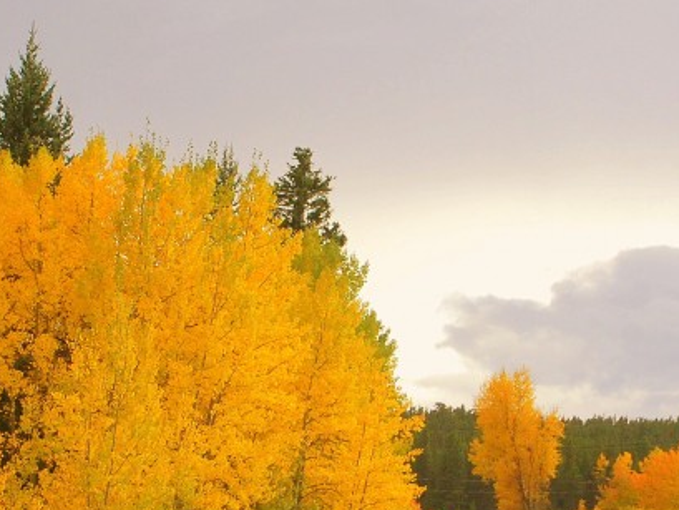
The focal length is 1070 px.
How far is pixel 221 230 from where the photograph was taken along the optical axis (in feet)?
86.8

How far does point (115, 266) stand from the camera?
2498 cm

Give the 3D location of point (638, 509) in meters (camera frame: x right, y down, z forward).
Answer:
(16.72, 14.21, 58.49)

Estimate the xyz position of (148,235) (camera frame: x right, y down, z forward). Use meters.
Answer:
(-4.34, -0.41, 24.77)

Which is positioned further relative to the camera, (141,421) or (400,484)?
(400,484)

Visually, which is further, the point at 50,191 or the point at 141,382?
the point at 50,191

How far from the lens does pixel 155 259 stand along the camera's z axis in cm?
2487

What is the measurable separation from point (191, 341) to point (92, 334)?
7.24 ft

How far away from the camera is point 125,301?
2239 cm

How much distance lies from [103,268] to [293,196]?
2435 centimetres

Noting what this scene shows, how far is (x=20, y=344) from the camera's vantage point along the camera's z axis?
2797 centimetres

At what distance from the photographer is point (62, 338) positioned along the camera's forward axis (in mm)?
28358

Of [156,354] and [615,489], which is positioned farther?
[615,489]

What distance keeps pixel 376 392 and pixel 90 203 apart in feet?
29.1

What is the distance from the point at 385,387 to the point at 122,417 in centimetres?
840

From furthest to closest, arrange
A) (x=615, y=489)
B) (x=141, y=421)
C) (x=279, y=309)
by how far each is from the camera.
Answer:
1. (x=615, y=489)
2. (x=279, y=309)
3. (x=141, y=421)

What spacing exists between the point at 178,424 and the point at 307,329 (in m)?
5.56

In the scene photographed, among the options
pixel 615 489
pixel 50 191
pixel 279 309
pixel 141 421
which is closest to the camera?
pixel 141 421

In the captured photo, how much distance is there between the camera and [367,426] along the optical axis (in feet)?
89.4

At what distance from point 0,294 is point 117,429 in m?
7.76

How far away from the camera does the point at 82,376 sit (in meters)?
22.0

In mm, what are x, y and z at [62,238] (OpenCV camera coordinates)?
(-7069, -374, 27864)

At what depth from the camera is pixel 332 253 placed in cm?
3762
